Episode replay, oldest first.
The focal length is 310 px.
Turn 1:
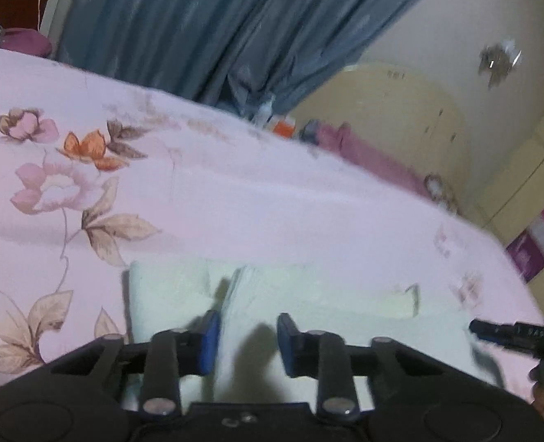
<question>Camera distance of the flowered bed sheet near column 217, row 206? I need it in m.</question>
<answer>0.228</answer>
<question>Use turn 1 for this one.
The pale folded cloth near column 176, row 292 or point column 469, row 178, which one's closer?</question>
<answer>pale folded cloth near column 176, row 292</answer>
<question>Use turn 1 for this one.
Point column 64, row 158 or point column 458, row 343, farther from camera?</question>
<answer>point column 458, row 343</answer>
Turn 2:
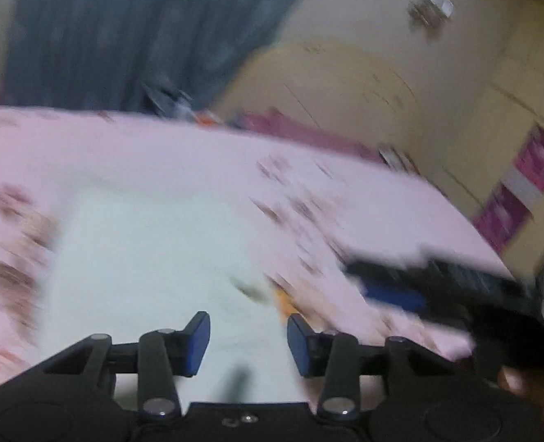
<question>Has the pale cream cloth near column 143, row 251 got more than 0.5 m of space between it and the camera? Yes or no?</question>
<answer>no</answer>
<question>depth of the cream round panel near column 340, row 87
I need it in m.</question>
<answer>1.676</answer>
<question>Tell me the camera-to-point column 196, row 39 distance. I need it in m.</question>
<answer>1.258</answer>
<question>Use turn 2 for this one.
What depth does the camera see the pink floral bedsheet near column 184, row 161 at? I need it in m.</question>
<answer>0.418</answer>
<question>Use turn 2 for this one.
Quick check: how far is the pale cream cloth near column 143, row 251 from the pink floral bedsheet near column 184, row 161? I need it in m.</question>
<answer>0.193</answer>
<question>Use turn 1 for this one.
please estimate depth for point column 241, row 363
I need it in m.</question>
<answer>0.140</answer>
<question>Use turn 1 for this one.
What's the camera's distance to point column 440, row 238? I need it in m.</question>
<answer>0.509</answer>
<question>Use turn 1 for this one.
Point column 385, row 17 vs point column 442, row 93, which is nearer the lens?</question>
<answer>point column 385, row 17</answer>
